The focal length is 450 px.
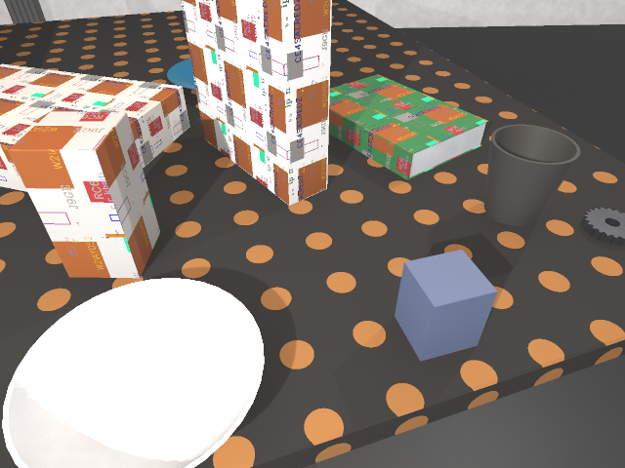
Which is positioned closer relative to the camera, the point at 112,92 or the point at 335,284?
the point at 335,284

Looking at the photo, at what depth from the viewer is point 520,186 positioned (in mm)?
422

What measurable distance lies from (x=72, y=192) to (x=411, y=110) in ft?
1.375

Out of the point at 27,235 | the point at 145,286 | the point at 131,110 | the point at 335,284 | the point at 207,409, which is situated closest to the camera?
the point at 207,409

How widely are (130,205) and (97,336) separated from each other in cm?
11.0

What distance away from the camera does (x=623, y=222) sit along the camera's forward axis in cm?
44.5

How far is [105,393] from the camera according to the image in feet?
1.013

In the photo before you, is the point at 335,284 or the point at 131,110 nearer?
the point at 335,284

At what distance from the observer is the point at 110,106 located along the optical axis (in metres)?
0.541

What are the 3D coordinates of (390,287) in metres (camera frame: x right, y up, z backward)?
(0.068, -0.046, -0.392)

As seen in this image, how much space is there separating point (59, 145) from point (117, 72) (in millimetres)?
545

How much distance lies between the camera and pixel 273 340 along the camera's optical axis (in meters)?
0.348

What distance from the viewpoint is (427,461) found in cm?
90.7

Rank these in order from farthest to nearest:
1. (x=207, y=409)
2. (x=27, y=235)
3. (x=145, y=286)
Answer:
(x=27, y=235), (x=145, y=286), (x=207, y=409)

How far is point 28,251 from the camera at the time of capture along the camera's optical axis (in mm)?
428

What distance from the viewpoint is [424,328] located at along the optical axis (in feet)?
1.034

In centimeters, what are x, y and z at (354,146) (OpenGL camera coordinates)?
(5.5, 11.3, -57.9)

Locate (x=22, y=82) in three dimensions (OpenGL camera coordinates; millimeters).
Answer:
(-388, 204, -601)

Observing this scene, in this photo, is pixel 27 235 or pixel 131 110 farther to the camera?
pixel 131 110

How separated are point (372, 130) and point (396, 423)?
0.350 m

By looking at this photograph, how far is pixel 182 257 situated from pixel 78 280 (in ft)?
0.296

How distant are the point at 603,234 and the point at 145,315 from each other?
1.400 feet

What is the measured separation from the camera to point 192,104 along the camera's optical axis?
68.8 centimetres
